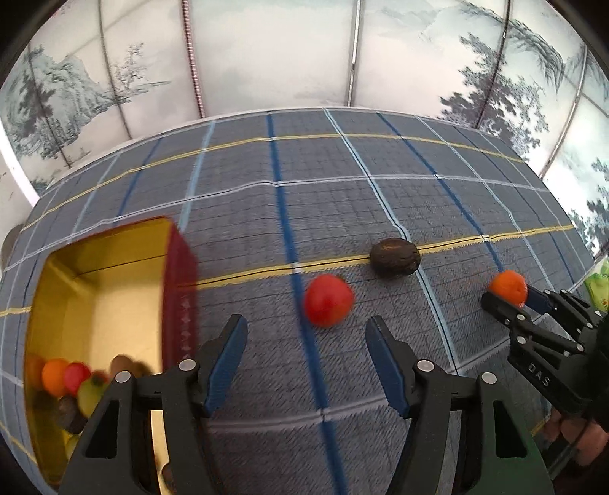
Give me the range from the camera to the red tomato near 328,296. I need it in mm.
141 millimetres
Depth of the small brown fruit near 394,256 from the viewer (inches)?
6.2 inches
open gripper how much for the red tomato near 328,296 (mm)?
33 millimetres
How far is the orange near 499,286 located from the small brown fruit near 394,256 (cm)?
10.5 centimetres
